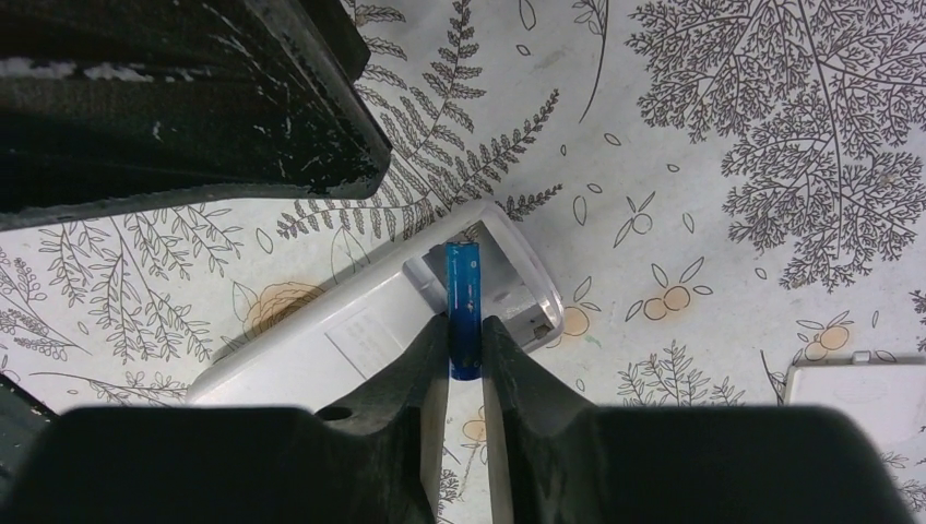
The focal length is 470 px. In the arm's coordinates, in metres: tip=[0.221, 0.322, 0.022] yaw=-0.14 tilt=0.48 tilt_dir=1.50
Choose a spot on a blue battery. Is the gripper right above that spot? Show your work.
Blue battery: at (464, 275)
Where the gripper would land: (464, 325)
Offset right in the picture ≈ 0.001 m
Offset up in the picture ≈ 0.021 m
Picture right, in the arm's axes = (cos(yaw), sin(yaw)) = (cos(-0.14), sin(-0.14)) = (0.990, -0.140)
Picture up, in the arm's axes = (-sin(yaw), cos(yaw)) = (0.140, 0.990)
Move = offset right × picture right + offset up × picture up = 0.001 × (0.990, -0.140) + 0.021 × (0.140, 0.990) = (0.004, 0.021) m
New position = tip + move = (0.221, 0.322) + (0.004, 0.021) = (0.225, 0.343) m
Length of the move = √(0.004² + 0.021²) = 0.021 m
Lined up (within 0.02 m)? 0.021 ≥ 0.02, so no
